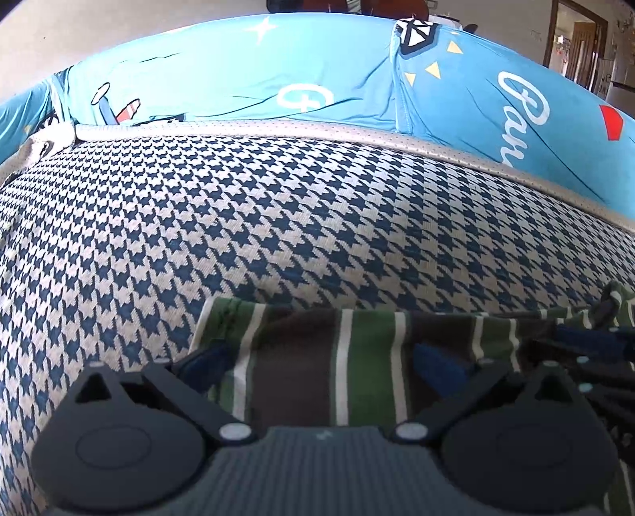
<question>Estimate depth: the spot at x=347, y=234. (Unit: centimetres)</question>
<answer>22.9 centimetres.</answer>
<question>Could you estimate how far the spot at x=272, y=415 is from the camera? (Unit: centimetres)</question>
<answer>12.8 centimetres.</answer>
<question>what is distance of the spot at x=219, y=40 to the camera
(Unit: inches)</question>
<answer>13.8 inches.</answer>
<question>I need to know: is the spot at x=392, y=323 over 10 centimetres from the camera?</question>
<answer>Yes.</answer>
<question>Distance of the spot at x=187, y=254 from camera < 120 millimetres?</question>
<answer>No.</answer>
